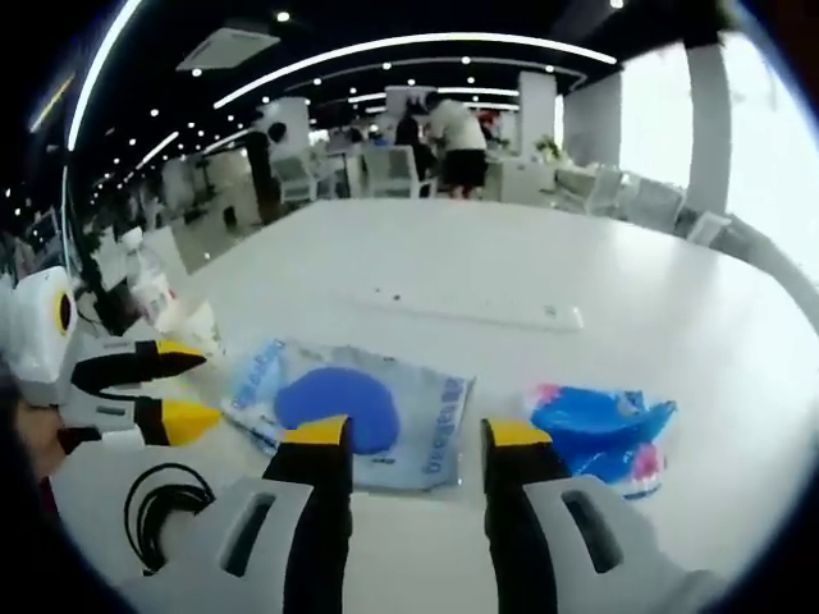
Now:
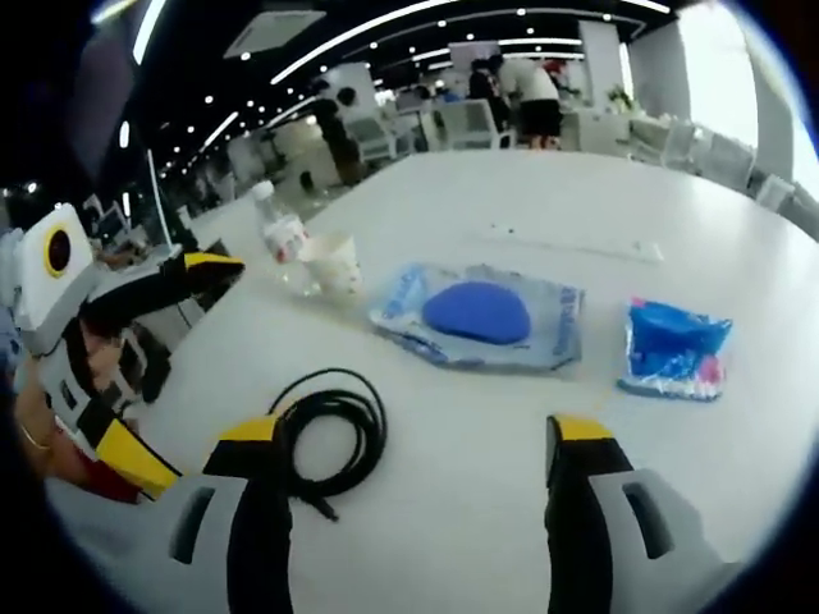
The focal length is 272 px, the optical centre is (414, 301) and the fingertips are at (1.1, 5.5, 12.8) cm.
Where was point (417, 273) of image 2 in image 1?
[275, 353]
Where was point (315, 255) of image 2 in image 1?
[173, 320]
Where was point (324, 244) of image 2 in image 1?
[183, 308]
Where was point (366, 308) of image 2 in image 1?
[219, 393]
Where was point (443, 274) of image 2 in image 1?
[304, 355]
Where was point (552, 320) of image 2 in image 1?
[426, 425]
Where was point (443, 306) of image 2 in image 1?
[297, 399]
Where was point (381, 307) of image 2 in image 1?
[232, 394]
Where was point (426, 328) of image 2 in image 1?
[276, 425]
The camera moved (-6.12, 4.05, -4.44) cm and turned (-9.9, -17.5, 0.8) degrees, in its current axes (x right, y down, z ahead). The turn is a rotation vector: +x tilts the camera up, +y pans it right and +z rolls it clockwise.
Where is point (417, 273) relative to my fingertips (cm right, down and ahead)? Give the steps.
Match in image 1: (275, 353)
Lens distortion: too large to triangulate
Depth by eye ≈ 32.2 cm
Right of the camera = (x - centre x) · depth / focal length = (417 - 414) · 32.2 / 272 = 0.4 cm
Down from the camera = (y - centre y) · depth / focal length = (273 - 301) · 32.2 / 272 = -3.3 cm
Offset = (right, down, depth) - fingertips = (0.4, -3.3, 32.2) - (1.1, 5.5, 12.8) = (-0.7, -8.8, 19.4) cm
Between the fingers? no
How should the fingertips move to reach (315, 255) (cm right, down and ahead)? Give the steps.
Match in image 1: (173, 320)
Lens distortion: too large to triangulate
Depth by eye ≈ 32.0 cm
Right of the camera ≈ -12.4 cm
Down from the camera ≈ -5.8 cm
Offset = (right, down, depth) - fingertips = (-12.4, -5.8, 32.0) - (1.1, 5.5, 12.8) = (-13.5, -11.3, 19.2) cm
Between the fingers? no
